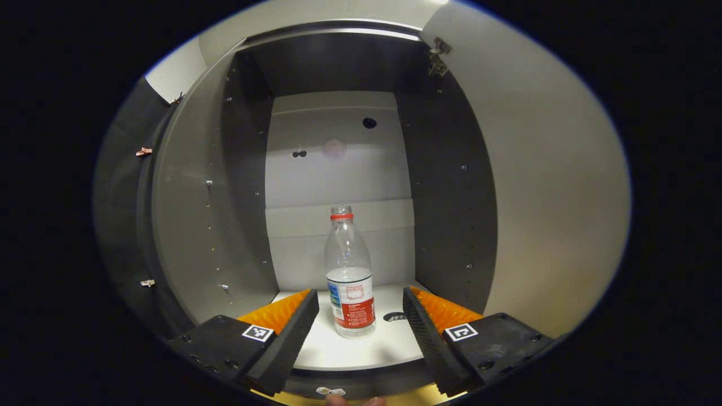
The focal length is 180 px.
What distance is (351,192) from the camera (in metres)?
0.409

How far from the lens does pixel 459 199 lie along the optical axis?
0.792 ft

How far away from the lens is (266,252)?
1.169 feet

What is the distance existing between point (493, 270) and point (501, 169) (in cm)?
13.5

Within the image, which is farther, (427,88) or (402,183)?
(402,183)

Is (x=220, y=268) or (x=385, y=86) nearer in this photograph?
(x=220, y=268)

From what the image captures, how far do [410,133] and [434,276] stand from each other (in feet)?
1.200

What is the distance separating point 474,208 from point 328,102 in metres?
0.466

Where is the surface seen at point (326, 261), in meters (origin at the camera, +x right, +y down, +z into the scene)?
(-0.042, 0.082, 0.220)

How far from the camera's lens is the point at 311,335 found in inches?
8.50

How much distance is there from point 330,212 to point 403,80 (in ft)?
1.414

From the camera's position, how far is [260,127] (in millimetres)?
350

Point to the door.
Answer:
(552,198)

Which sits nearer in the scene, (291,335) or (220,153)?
(291,335)

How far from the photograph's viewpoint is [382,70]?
0.323m

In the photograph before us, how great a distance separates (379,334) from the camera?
0.218 metres

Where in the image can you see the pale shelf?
(361,349)

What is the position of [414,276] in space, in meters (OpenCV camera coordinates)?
(0.143, 0.209, 0.424)

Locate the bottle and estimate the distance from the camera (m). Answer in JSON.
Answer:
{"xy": [350, 277], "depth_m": 0.206}

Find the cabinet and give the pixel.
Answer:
[186,226]

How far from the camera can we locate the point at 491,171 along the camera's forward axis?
167 mm
